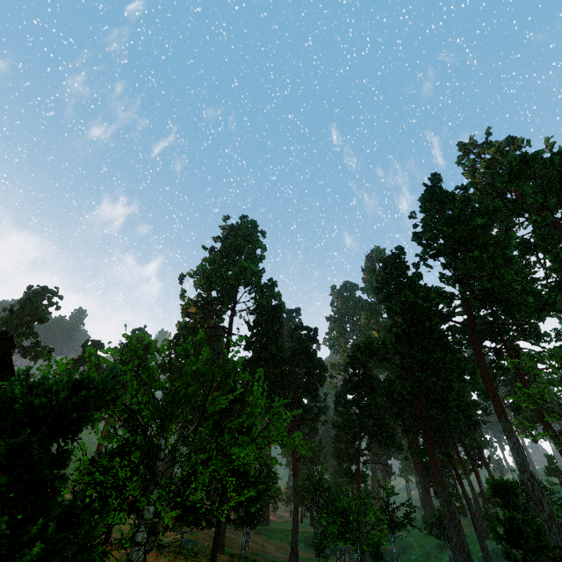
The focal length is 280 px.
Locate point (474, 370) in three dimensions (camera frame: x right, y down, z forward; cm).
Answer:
(2205, 1015, 3200)

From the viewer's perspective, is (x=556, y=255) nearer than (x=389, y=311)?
Yes

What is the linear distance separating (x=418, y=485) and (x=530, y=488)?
61.6 meters

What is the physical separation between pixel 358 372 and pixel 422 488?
23.2 metres

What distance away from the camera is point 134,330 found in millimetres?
62875

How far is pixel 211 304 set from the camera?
49406mm

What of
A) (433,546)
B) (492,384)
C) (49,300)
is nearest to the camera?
(492,384)

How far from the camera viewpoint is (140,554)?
310 inches

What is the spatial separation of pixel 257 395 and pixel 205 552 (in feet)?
102

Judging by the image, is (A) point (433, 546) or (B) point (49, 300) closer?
(A) point (433, 546)

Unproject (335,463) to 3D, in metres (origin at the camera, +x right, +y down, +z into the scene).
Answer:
(14.01, 47.25, 72.88)

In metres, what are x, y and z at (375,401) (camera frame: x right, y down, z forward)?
(12.69, 16.23, 37.78)

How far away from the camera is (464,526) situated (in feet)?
163

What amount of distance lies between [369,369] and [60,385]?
42.1 metres

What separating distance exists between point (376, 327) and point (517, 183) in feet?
150

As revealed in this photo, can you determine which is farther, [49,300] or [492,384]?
[49,300]

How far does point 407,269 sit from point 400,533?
40432mm

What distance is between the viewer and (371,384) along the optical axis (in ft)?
125

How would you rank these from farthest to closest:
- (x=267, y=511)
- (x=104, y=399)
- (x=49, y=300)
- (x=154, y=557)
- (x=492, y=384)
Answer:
(x=49, y=300)
(x=267, y=511)
(x=492, y=384)
(x=154, y=557)
(x=104, y=399)

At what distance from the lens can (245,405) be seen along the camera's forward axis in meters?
19.3

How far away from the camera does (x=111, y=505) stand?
3.09m

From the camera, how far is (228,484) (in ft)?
39.1

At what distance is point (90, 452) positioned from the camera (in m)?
68.5
